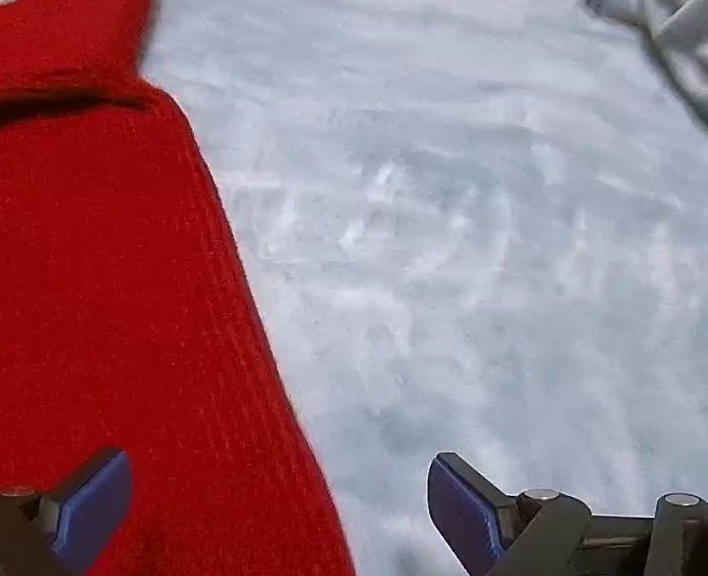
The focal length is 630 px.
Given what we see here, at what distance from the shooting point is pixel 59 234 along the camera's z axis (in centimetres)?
29.2

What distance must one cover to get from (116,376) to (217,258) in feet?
0.236

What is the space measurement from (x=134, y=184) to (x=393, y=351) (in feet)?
0.525

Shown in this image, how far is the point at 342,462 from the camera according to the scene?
233 millimetres

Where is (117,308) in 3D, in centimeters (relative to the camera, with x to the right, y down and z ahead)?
(-10.3, 0.8, 26.5)

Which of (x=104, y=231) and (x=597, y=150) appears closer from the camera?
(x=104, y=231)

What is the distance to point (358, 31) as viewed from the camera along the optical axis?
17.84 inches

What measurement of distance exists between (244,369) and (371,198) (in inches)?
4.88

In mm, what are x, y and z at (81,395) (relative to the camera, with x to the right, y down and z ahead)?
(-109, 43, 237)

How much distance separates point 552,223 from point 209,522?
0.225 meters

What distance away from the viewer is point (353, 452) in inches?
9.28

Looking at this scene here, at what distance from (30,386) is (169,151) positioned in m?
0.152

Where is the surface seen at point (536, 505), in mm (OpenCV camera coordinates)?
(30, 34, 95)

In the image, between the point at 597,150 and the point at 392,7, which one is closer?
the point at 597,150

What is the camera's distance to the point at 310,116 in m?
0.375

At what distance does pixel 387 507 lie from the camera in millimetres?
222

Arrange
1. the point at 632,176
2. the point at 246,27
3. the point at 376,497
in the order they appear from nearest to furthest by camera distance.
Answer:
the point at 376,497 → the point at 632,176 → the point at 246,27

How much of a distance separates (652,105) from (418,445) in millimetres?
317

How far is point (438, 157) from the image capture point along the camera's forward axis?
354mm

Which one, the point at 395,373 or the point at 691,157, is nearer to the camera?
the point at 395,373

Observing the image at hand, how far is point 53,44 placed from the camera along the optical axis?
369 mm

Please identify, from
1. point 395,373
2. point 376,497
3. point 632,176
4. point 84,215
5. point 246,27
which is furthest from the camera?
point 246,27

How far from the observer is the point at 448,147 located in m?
0.360
